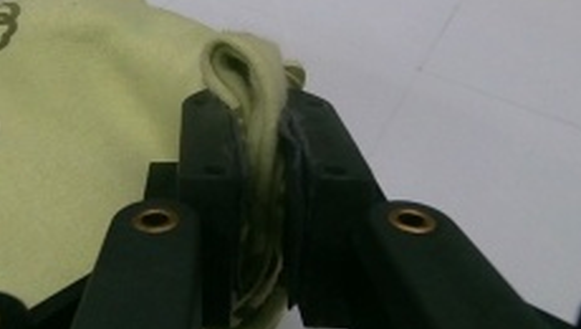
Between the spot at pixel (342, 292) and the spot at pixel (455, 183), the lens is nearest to the spot at pixel (342, 292).
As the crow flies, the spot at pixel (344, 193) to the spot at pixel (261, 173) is 1.9 cm.
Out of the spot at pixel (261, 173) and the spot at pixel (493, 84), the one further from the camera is the spot at pixel (493, 84).
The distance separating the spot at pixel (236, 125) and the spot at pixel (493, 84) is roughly 17.0 cm.
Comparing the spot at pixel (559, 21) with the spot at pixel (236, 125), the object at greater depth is the spot at pixel (559, 21).
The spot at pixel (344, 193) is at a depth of 8.0 cm.
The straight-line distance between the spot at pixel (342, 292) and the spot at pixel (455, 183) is 13.0 cm.
